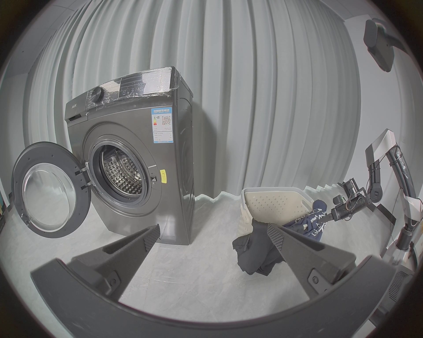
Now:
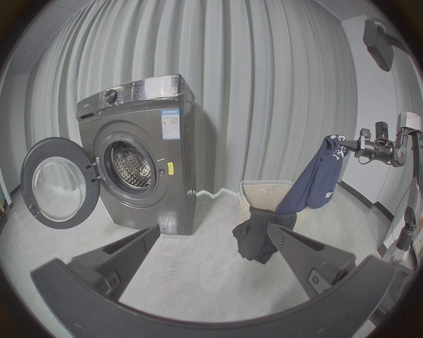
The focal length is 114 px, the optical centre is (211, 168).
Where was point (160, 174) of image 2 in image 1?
[152, 182]
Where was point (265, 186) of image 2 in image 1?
[269, 193]
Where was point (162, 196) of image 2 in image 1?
[155, 205]
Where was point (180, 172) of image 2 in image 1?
[174, 179]
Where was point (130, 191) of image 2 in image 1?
[122, 198]
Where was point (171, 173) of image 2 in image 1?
[164, 181]
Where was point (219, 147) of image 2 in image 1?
[219, 149]
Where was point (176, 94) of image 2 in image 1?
[168, 89]
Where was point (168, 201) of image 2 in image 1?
[163, 210]
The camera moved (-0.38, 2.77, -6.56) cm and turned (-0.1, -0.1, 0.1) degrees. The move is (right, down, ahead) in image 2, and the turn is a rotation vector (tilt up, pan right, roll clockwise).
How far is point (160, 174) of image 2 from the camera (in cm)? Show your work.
Same point in image 1: (152, 182)
Lens distortion: too large to triangulate
Estimated depth ≈ 49.4 cm
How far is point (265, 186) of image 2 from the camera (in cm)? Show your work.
Same point in image 1: (269, 193)
Lens distortion: too large to triangulate
Estimated depth ≈ 68.1 cm
